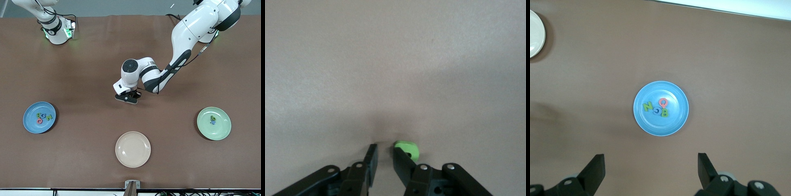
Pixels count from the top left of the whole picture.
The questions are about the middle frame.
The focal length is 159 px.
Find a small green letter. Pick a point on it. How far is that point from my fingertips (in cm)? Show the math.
Where the fingertips would meet: at (386, 159), depth ≈ 16.4 cm
Small green letter: at (408, 149), depth ≈ 15.4 cm
Ahead = object depth - fingertip depth = 15.4 - 16.4 = -1.0 cm
Right of the fingertips ≈ 2.2 cm
Down from the fingertips ≈ -1.4 cm
Straight-line distance = √(ahead² + right² + down²) = √((-1.0)² + 2.2² + (-1.4)²) = 2.8 cm
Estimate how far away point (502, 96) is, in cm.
15.5
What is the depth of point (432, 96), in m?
0.155
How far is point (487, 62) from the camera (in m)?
0.152
